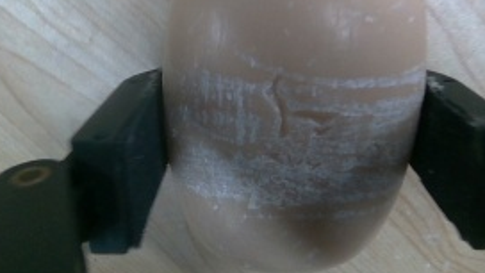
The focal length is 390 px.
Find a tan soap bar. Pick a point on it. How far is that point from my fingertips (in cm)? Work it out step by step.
Where the fingertips would meet: at (295, 106), depth ≈ 11.2 cm
Tan soap bar: at (296, 84), depth ≈ 7.0 cm
Ahead = object depth - fingertip depth = 7.0 - 11.2 = -4.2 cm
Right of the fingertips ≈ -0.3 cm
Down from the fingertips ≈ -0.6 cm
Total distance = √(ahead² + right² + down²) = √((-4.2)² + (-0.3)² + (-0.6)²) = 4.3 cm
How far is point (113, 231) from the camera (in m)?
0.068
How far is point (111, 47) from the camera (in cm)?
10.1
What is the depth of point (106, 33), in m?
0.099
